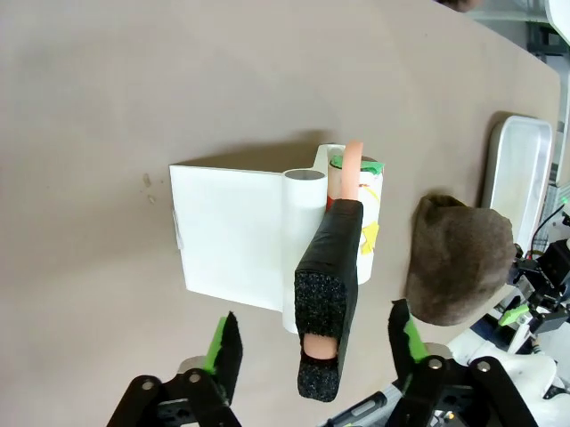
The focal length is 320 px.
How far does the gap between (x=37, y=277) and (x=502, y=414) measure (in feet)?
0.907

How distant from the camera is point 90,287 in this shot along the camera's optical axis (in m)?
0.213

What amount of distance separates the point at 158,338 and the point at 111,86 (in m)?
0.207

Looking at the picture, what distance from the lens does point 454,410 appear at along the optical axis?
0.085 meters

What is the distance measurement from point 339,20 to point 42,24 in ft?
0.747

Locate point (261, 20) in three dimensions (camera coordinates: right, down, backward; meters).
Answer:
(-0.017, -0.145, -0.206)

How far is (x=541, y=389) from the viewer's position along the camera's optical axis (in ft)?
1.829

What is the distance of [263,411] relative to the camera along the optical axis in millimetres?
366

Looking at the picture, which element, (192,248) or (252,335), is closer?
(192,248)

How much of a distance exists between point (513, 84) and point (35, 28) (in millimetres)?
607

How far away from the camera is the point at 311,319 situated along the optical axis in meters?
0.116

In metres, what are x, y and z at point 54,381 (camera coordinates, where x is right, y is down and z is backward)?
(-0.212, 0.150, -0.217)

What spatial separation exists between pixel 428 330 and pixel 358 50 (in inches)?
18.60

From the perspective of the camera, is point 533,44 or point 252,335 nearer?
point 252,335

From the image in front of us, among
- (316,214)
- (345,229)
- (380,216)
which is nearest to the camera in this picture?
(345,229)

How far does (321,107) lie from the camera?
0.257m

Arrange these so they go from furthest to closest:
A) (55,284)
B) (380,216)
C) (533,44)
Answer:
(533,44), (380,216), (55,284)

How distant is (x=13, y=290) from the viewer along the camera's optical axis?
180mm

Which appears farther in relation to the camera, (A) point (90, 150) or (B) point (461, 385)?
(A) point (90, 150)

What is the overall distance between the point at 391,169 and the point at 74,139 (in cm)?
28.7

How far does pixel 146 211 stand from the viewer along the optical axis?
0.217 m

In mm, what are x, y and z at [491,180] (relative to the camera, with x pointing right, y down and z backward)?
(305, -57, -410)

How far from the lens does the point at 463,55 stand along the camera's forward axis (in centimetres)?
32.3
